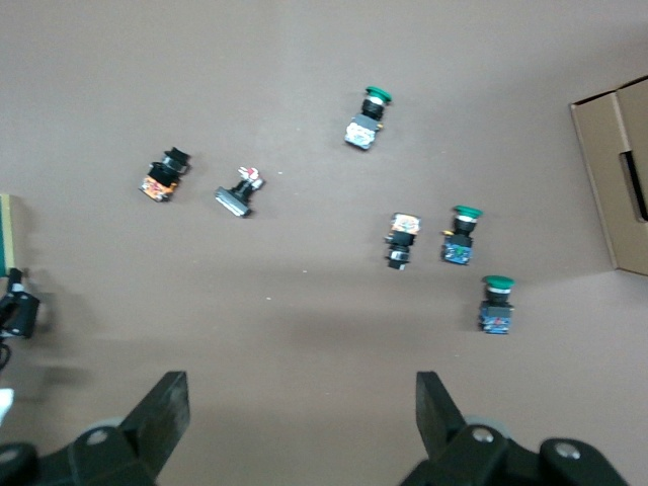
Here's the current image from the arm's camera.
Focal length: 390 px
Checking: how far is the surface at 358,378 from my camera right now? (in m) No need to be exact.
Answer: 0.59
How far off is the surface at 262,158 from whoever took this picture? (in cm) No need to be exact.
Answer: 55
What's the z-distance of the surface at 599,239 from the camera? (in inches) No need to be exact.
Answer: 22
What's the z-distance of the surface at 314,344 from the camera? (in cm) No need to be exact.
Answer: 58
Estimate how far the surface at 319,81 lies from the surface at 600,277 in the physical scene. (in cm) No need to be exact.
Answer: 49
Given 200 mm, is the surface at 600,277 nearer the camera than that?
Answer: Nope
